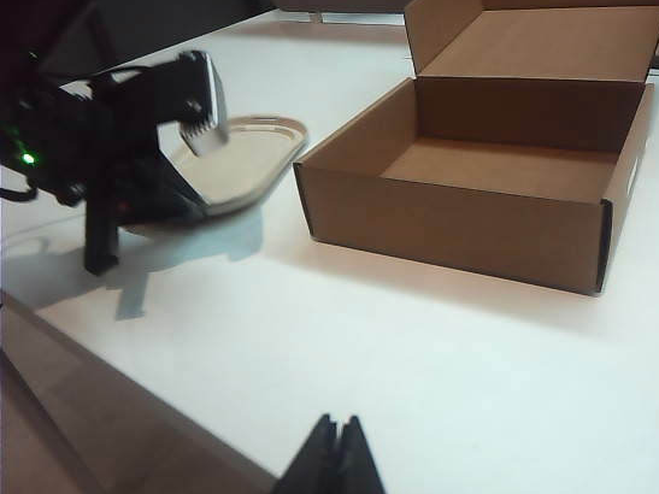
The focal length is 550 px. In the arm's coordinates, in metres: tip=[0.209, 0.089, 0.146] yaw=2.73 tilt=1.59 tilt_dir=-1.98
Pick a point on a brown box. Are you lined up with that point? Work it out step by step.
Brown box: pixel (482, 215)
Spot straight below the gripper: below the image
Gap right in the image ≈ 0.049 m
Gap up in the image ≈ 0.213 m
Image right, in the arm's axes = (cos(yaw), sin(yaw)) = (cos(2.73), sin(2.73)) = (-0.916, 0.400)
Image up, in the arm's axes = (-sin(yaw), cos(yaw)) = (-0.400, -0.916)
Move = gap right * image right + gap up * image up = 0.049 * (-0.916, 0.400) + 0.213 * (-0.400, -0.916) = (-0.130, -0.176) m
Goal = tip + move = (0.209, 0.089) + (-0.130, -0.176) = (0.079, -0.087) m
Length of the move = sqrt((-0.130)^2 + (-0.176)^2) = 0.219 m
Lined up (within 0.02 m)? 0.219 >= 0.02, so no
